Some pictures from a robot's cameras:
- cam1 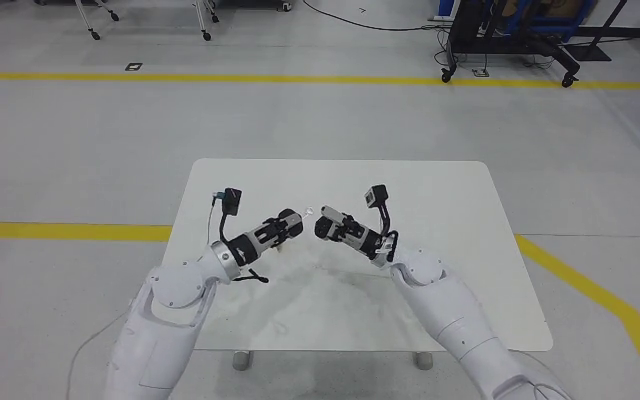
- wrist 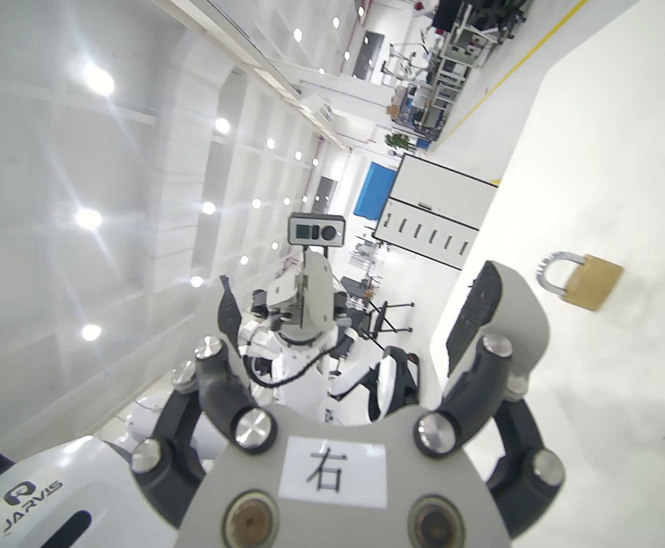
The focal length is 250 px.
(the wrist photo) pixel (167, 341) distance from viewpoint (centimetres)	403
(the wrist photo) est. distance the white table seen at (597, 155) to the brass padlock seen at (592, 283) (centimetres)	16
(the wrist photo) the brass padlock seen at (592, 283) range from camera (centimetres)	20
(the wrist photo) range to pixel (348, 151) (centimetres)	612
